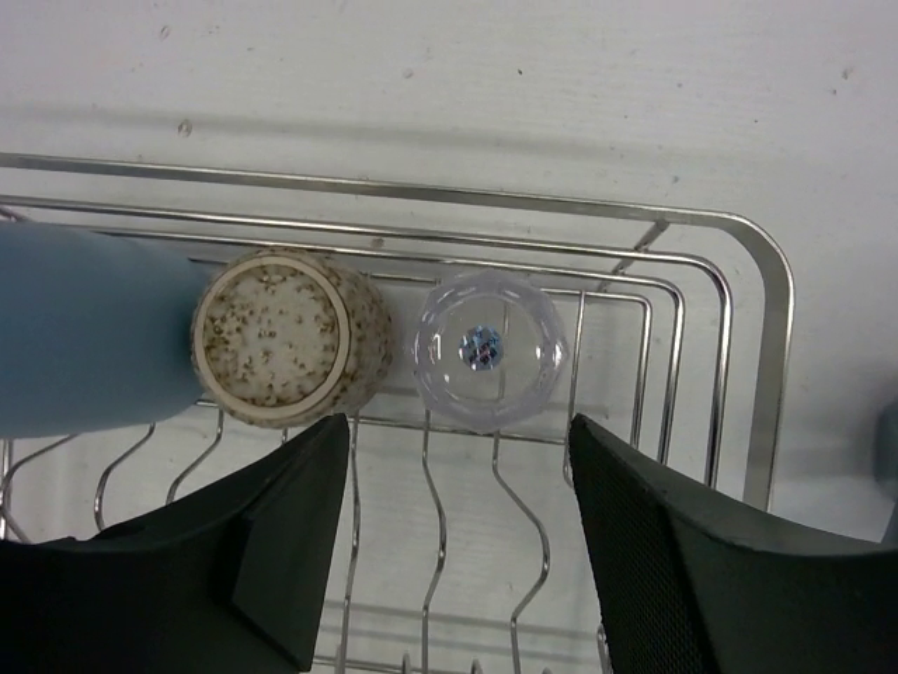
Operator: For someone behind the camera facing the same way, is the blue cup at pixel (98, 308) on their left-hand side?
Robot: Yes.
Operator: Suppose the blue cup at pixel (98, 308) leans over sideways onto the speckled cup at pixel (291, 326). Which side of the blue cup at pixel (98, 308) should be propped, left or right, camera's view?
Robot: Right.
